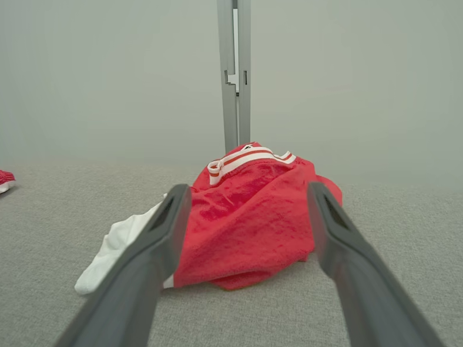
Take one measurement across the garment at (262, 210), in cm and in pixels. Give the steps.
Real span: about 13.2 cm
Edge pixels: (248, 285), (274, 154)
Span in pixels = sqrt((274 - 248)^2 + (285 - 154)^2) = 134 px
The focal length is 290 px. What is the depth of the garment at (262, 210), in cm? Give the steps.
Depth = focal length * real span / span in pixels = 290 * 13.2 / 134 = 28.6 cm
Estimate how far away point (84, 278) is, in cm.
27.1
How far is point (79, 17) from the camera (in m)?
0.786
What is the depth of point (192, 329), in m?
0.237
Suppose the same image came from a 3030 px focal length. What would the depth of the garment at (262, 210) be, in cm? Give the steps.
Depth = focal length * real span / span in pixels = 3030 * 13.2 / 134 = 298.5 cm
